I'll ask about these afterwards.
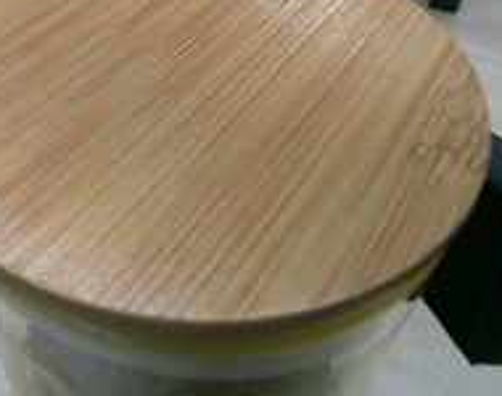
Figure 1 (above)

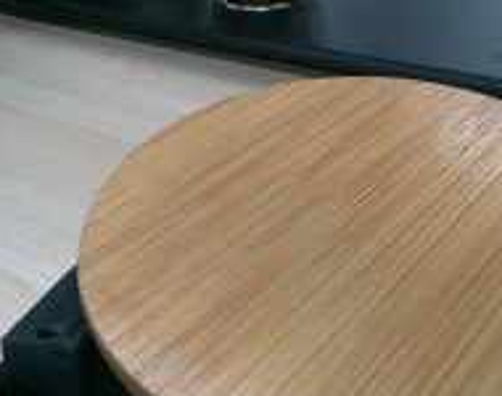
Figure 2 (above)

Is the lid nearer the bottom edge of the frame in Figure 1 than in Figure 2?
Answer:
no
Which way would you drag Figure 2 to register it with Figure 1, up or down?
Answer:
up
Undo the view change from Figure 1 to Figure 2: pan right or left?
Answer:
right
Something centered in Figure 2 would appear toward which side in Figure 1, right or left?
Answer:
left
